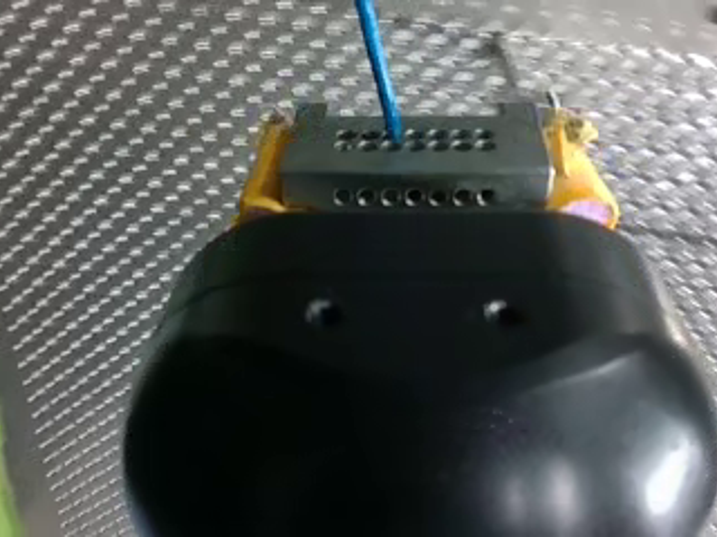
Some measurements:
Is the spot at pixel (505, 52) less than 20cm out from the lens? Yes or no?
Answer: no
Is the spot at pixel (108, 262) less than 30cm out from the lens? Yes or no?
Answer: no
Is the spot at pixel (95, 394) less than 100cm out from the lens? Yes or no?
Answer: yes
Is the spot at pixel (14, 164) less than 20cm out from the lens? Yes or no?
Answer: no
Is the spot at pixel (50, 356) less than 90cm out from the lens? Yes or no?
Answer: yes
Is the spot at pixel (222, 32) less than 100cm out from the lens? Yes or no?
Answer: yes
